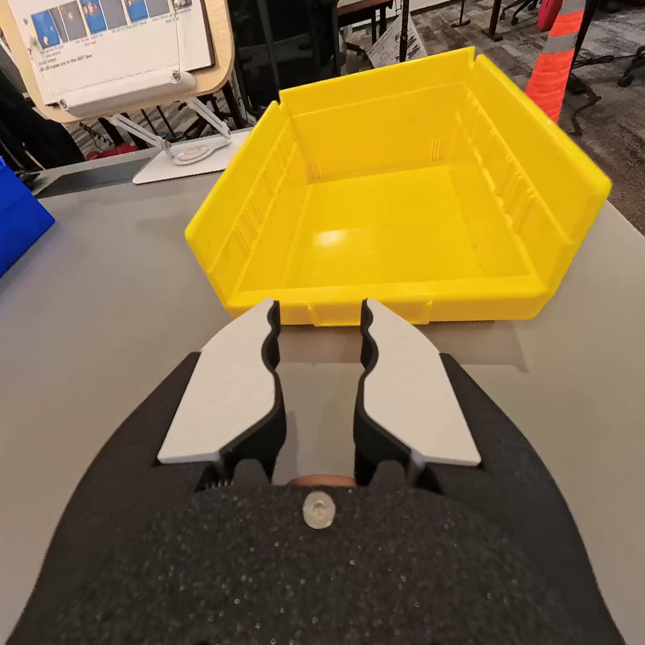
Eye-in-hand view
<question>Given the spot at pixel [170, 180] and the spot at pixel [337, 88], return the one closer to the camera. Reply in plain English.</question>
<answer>Depth-wise, of the spot at pixel [170, 180] and the spot at pixel [337, 88], the nearer is the spot at pixel [337, 88].</answer>
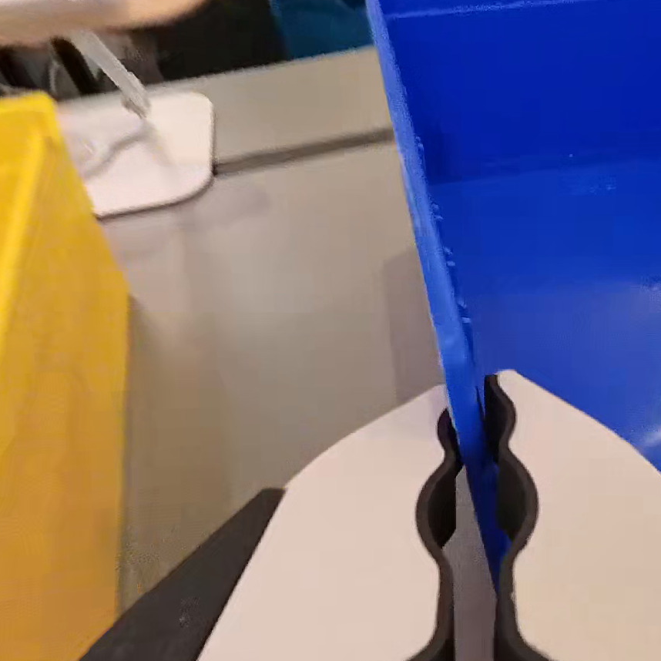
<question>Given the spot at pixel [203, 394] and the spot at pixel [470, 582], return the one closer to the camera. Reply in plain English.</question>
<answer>Depth-wise, of the spot at pixel [203, 394] and the spot at pixel [470, 582], the nearer is the spot at pixel [470, 582].</answer>
